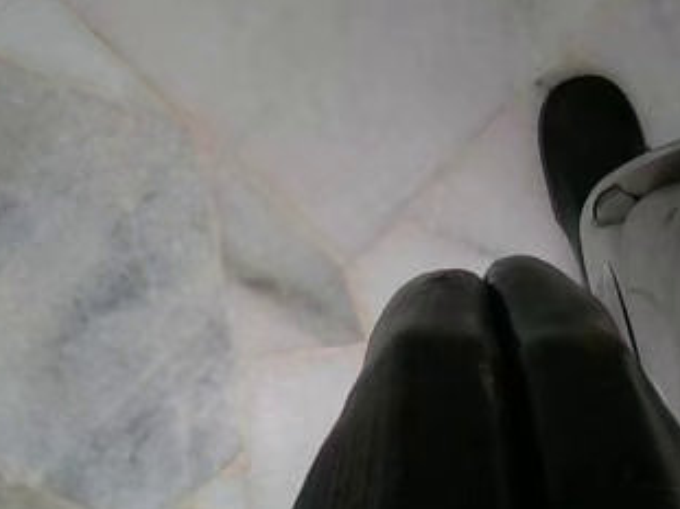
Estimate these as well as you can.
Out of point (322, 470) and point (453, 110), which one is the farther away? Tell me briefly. That would be point (453, 110).
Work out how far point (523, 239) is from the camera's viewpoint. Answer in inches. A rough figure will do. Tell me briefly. It's 25 inches away.
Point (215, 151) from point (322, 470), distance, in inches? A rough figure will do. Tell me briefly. About 25 inches apart.
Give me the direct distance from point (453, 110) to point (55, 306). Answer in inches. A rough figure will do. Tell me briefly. About 14 inches.
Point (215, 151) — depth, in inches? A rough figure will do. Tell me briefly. It's 27 inches away.
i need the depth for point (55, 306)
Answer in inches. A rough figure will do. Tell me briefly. Maybe 29 inches.
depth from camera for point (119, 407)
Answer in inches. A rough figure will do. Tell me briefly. Roughly 29 inches.
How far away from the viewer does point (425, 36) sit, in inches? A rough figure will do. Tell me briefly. Estimated at 25 inches.
